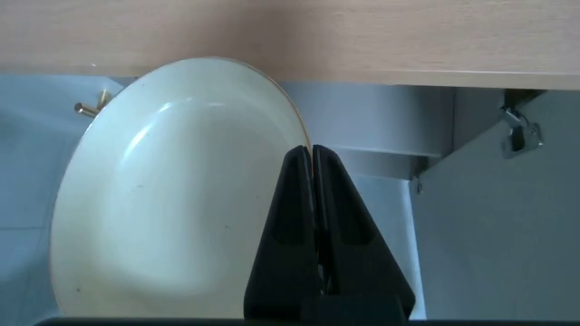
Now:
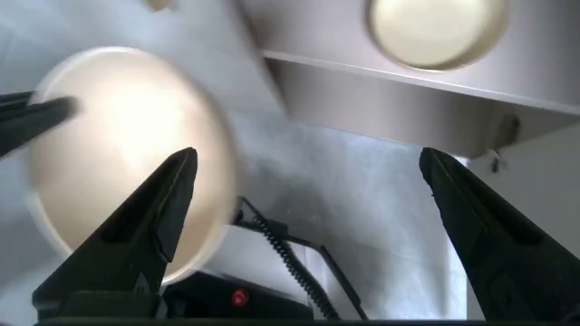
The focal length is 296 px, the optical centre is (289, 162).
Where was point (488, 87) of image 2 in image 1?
[378, 148]
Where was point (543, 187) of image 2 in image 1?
[437, 206]
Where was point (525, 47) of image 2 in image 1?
[397, 120]
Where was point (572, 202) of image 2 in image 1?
[446, 216]
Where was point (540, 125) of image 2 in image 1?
[433, 161]
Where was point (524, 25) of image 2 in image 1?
[394, 107]
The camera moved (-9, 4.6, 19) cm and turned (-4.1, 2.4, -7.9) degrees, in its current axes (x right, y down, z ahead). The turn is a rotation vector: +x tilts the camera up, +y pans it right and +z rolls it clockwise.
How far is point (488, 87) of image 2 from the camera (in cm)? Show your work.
In image 1: (378, 148)
Lens distortion: small
Corrected for the turn = (378, 148) rotated by (4.1, -2.4, 7.9) degrees = (368, 138)
Shift in x = 368 − 488 = -120 px
Pixels from centre = 368 − 289 = 79 px
Depth = (focal length × move right − pixels from centre × move ahead) ÷ shift = (296 × (-9) − 79 × 19) ÷ (-120) = (-2664 − 1501) ÷ (-120) = -4165 ÷ (-120) = 34.7 cm
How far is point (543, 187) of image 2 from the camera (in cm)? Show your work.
In image 1: (437, 206)
Lens distortion: small
Corrected for the turn = (437, 206) rotated by (4.1, -2.4, 7.9) degrees = (415, 202)
Shift in x = 415 − 543 = -128 px
Pixels from centre = 415 − 289 = 126 px
Depth = (focal length × move right − pixels from centre × move ahead) ÷ shift = (296 × (-9) − 126 × 19) ÷ (-128) = (-2664 − 2394) ÷ (-128) = -5058 ÷ (-128) = 39.5 cm
